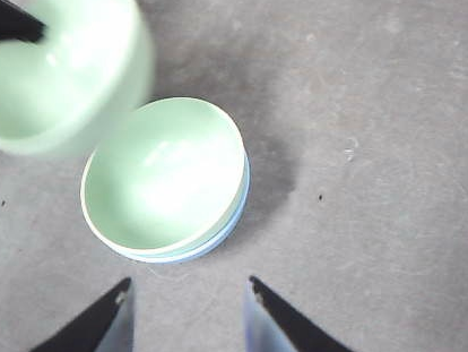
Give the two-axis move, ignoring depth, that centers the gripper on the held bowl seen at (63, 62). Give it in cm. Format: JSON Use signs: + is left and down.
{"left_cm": 12, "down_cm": -1}

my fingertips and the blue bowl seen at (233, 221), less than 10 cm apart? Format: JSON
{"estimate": false}

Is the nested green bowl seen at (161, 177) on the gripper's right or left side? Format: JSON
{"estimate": "left"}

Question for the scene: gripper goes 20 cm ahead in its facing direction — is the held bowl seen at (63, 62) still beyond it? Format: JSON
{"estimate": true}

